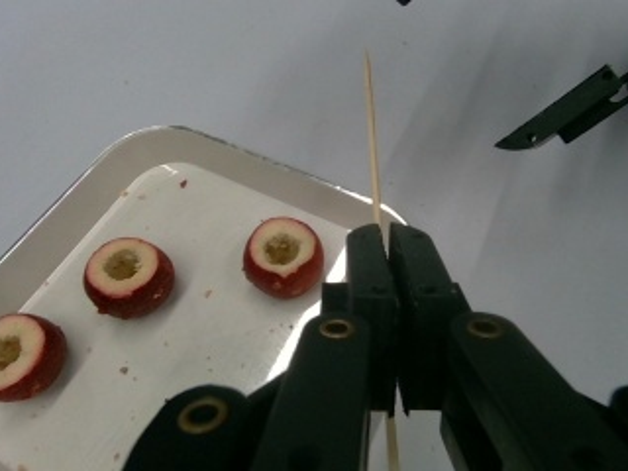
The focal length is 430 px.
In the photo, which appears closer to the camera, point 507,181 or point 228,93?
point 507,181

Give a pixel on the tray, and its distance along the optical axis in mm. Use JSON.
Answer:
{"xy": [52, 210], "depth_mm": 179}

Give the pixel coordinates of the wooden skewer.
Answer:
[371, 138]

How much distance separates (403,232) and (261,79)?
0.175 metres

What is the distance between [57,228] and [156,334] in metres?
0.063

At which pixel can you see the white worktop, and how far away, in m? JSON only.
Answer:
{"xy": [169, 69], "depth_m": 0.248}

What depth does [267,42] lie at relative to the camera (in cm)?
25.5

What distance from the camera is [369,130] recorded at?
211 mm

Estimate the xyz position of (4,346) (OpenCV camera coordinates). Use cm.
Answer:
(-10.9, 3.9, 15.5)

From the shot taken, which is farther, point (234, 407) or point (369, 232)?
point (369, 232)

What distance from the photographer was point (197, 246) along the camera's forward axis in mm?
186

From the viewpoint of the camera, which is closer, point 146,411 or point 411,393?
point 411,393

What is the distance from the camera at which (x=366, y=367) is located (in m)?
0.060

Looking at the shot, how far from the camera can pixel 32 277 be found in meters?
0.178

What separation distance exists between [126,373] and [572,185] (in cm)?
20.7

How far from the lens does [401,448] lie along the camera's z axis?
144 millimetres

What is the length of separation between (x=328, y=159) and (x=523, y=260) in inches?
3.93

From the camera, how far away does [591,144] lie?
0.202m

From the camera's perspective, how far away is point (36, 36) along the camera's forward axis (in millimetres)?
270

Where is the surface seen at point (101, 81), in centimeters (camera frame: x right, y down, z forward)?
(-12.0, -8.7, 24.6)
